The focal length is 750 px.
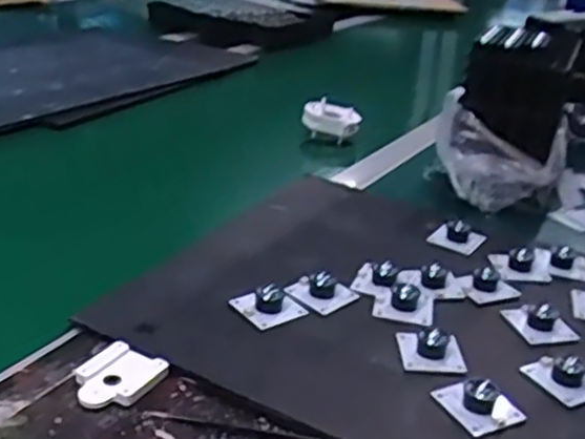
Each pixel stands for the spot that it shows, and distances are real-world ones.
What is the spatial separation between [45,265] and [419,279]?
1.897ft

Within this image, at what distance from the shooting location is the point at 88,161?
948mm

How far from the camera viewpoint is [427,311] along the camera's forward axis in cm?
58.1

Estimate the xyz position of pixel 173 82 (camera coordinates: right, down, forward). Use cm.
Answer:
(-17.0, -19.7, 108.1)

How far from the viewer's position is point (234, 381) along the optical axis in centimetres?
47.9

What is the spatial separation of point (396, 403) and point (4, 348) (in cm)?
71.3

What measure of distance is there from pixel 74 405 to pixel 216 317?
12.7 centimetres

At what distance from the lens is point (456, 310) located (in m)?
0.590

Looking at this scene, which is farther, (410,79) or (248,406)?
(410,79)

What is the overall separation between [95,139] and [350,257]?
0.432m

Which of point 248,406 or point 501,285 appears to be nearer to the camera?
point 248,406

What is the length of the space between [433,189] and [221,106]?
29.0 centimetres

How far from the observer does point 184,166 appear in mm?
961

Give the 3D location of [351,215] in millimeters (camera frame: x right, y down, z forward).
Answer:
(58, -4, 749)

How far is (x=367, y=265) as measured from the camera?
626 millimetres

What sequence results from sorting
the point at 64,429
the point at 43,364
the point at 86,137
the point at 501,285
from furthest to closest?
the point at 86,137, the point at 501,285, the point at 43,364, the point at 64,429

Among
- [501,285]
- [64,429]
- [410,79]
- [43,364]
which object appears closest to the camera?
[64,429]

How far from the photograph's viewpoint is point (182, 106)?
93.3 centimetres

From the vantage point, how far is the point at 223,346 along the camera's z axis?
0.508m

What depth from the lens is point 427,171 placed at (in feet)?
2.667

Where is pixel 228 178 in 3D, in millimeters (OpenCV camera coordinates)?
(-82, -53, 967)

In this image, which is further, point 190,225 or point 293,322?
point 190,225

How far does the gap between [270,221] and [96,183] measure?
0.354 m
